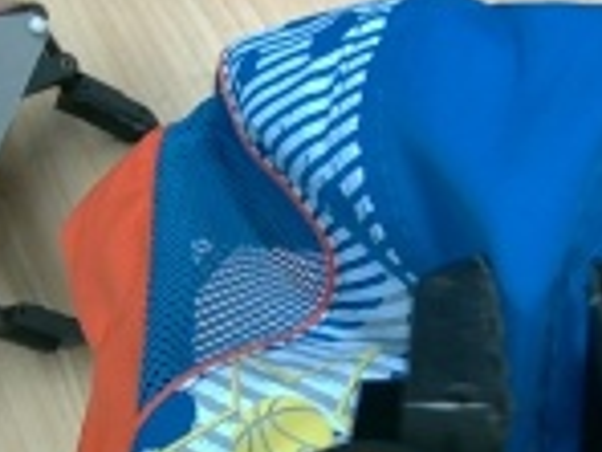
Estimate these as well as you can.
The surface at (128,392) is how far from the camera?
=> 158 millimeters.
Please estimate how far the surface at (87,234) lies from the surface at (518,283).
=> 136 millimeters.
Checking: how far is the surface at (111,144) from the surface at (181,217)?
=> 241 millimeters.
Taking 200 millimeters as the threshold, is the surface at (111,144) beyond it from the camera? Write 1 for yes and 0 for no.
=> 1
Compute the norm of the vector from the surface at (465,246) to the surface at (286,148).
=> 56 millimeters.
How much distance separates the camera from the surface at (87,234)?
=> 210 millimeters.
